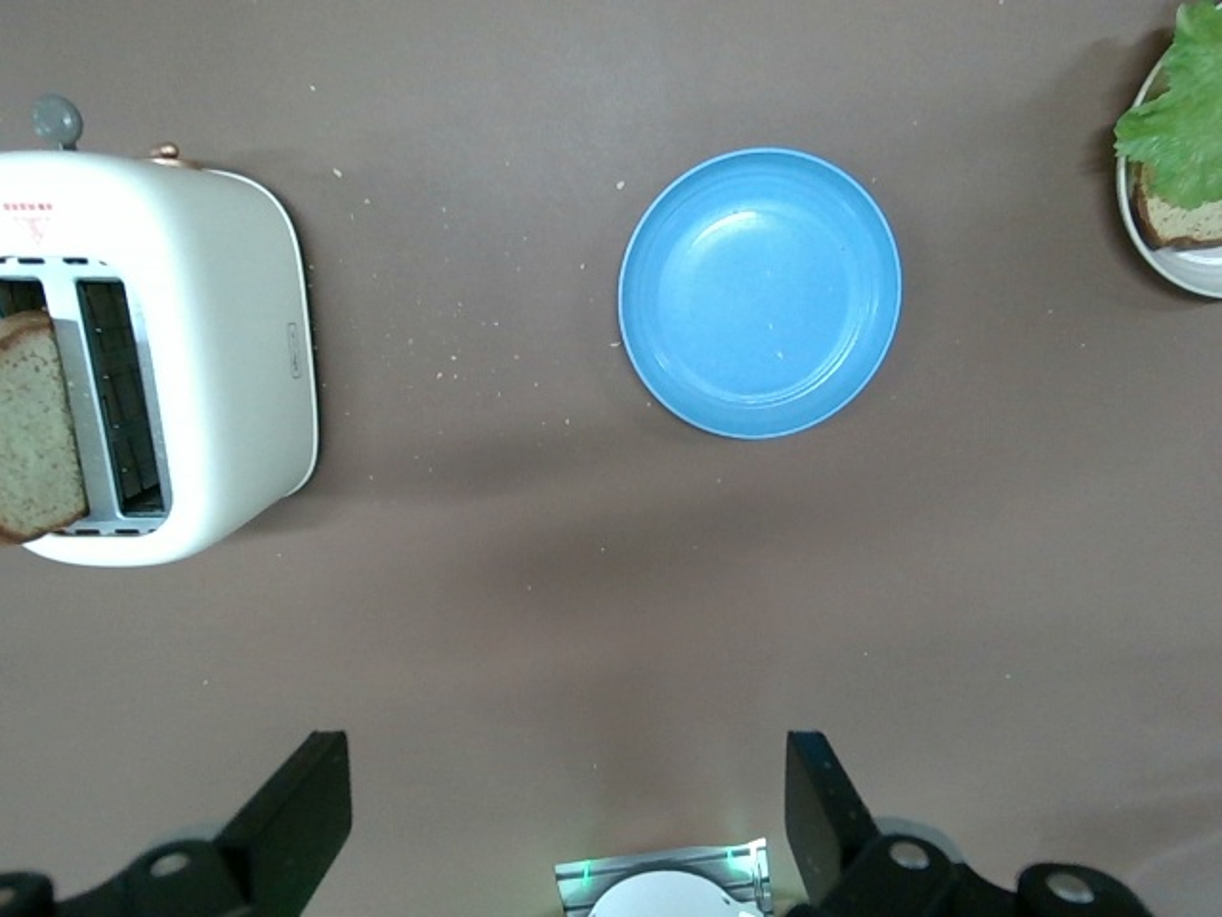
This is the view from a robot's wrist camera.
narrower than 30 cm, the blue plate seen at 760,266? Return a boolean.

true

Find the distance between the slice seen at 41,463 and the camera. Report lengths in centimeters.

37.5

Of the two, the toaster seen at 163,262 and the blue plate seen at 760,266, which one is farther back?

blue plate

